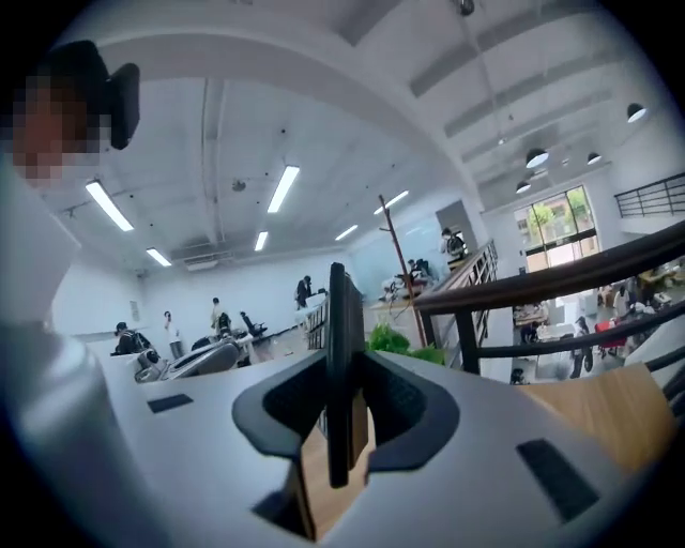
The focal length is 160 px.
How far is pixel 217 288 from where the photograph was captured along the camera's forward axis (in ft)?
15.24

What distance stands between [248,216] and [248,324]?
132.55 inches

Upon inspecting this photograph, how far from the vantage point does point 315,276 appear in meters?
6.86

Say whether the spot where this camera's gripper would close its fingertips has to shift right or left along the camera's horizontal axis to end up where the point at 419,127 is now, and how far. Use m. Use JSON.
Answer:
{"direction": "right", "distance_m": 1.598}

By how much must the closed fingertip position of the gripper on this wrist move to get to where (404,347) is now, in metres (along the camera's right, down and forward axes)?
(0.155, 0.138, 0.269)

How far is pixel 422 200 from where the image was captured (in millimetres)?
4846

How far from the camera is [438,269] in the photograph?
16.246ft

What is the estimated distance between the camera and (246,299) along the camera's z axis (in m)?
5.15

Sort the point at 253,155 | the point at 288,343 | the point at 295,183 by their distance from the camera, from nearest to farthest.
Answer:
the point at 253,155
the point at 295,183
the point at 288,343

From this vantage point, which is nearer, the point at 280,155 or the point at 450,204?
the point at 280,155

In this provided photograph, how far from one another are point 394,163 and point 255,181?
3.55 meters

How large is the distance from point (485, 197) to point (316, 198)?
6.47 metres

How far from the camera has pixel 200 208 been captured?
265.0 cm

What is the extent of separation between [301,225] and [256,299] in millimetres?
3287

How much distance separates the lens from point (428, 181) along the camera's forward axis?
4510 mm

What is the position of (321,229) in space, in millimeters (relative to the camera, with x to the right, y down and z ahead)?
(-1071, -1896, 7047)

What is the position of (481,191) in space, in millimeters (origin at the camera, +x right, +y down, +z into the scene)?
(5396, -3233, 4940)

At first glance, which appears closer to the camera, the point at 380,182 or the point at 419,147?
the point at 419,147

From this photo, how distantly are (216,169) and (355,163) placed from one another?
3009 mm

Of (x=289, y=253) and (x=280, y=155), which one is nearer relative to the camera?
(x=280, y=155)

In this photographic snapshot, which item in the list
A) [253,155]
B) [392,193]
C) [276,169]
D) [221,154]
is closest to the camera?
[221,154]

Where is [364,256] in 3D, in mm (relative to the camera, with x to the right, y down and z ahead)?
(836, -700, 7144)

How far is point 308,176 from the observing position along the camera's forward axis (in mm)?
3530

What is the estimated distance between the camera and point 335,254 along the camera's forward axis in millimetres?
7574

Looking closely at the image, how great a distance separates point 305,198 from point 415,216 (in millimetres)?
3666

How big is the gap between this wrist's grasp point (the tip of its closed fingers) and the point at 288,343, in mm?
4957

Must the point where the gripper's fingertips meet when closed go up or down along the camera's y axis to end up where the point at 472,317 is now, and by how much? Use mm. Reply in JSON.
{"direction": "down", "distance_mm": 103}
